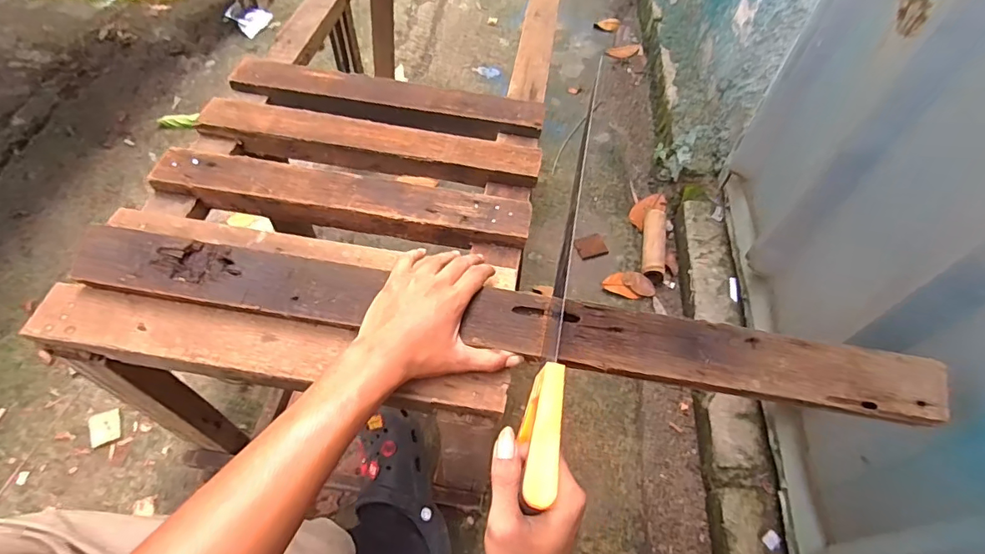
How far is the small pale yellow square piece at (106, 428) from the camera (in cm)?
84.6
